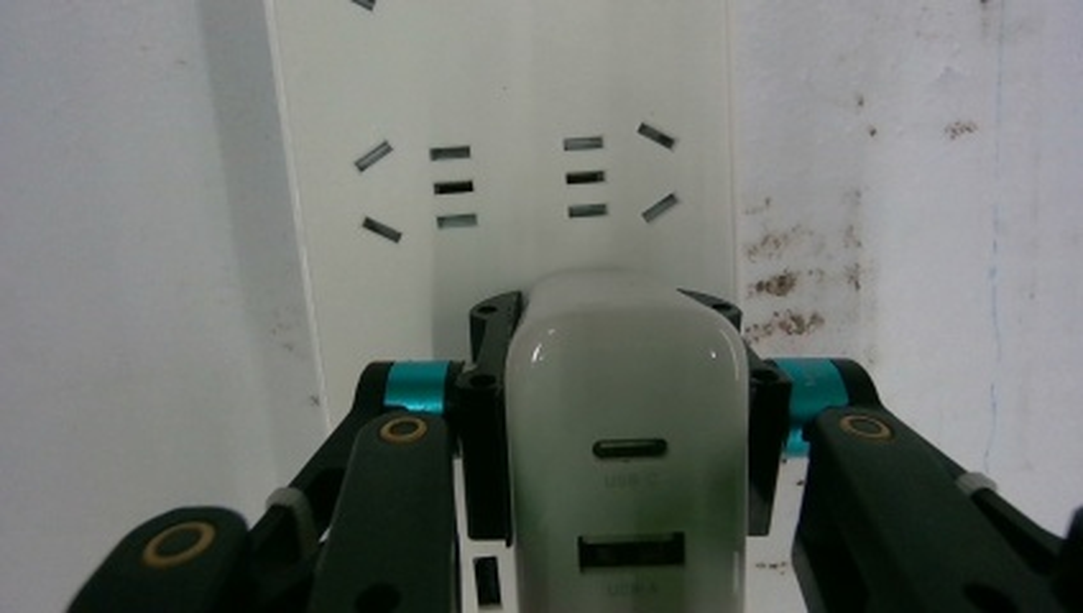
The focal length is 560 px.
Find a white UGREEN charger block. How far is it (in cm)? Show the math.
Pixel: (627, 358)
Edge pixels: (509, 441), (744, 441)
Size in the image = 744 − 509 = 235 px
True size ≈ 2.9 cm
Depth = focal length × true size ÷ size in the image = 560 × 2.9 ÷ 235 = 6.9 cm
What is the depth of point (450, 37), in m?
0.10
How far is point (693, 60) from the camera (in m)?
0.11
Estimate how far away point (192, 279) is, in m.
0.13
